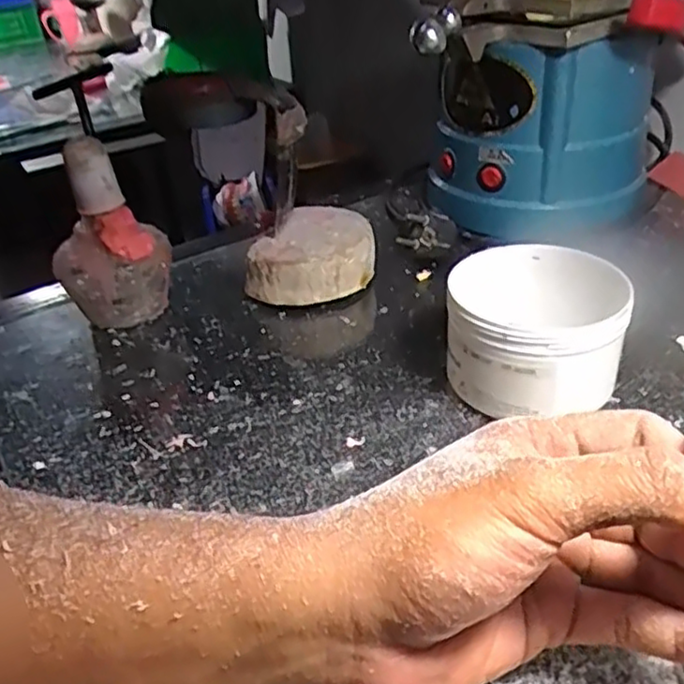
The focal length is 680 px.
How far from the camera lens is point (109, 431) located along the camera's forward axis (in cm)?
37.0

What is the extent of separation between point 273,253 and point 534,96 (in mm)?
210

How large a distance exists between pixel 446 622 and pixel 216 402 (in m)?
0.225

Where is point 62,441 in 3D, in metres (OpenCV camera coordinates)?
(-0.151, 0.054, 0.367)

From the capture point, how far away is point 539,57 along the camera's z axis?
1.481 feet

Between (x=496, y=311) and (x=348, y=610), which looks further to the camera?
(x=496, y=311)

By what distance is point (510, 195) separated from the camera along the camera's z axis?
510 millimetres

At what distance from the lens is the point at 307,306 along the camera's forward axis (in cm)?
46.5

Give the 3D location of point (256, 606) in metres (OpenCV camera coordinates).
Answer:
(-0.025, 0.076, 0.196)

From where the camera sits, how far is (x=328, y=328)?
1.497ft

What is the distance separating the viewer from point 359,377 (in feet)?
1.304

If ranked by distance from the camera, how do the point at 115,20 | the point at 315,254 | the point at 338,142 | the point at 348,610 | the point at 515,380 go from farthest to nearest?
1. the point at 115,20
2. the point at 338,142
3. the point at 315,254
4. the point at 515,380
5. the point at 348,610

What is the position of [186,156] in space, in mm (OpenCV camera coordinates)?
(-208, -249, 915)

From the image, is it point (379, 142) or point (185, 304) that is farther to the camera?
point (379, 142)

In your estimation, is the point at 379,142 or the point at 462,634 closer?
the point at 462,634

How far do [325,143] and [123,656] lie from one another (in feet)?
2.900

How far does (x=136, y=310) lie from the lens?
1.500 ft

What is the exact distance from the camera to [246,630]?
0.649ft

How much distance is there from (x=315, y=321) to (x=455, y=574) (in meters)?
0.293

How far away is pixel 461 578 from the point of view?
0.600 feet

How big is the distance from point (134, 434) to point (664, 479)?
0.271m

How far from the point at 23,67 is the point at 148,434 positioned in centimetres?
137.3

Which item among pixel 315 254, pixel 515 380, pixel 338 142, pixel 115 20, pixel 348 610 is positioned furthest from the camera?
pixel 115 20
